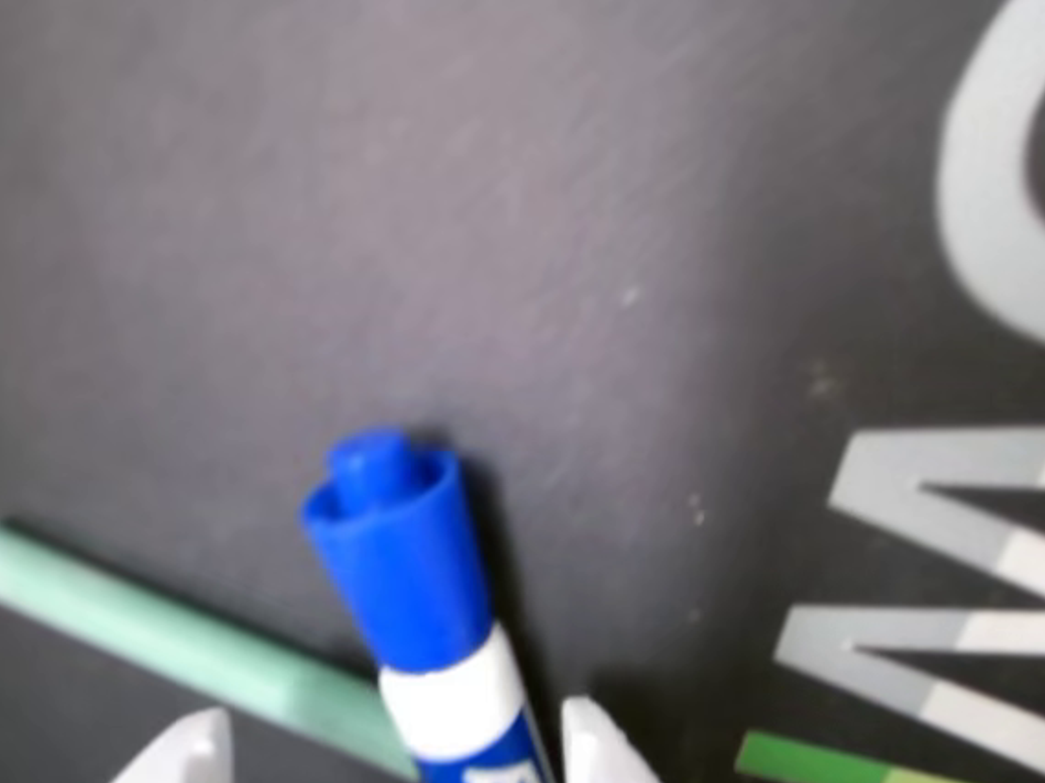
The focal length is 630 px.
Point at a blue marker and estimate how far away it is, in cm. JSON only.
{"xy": [387, 527], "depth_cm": 6.6}
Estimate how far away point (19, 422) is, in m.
0.094
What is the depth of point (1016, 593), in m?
0.071
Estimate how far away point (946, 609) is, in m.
0.074
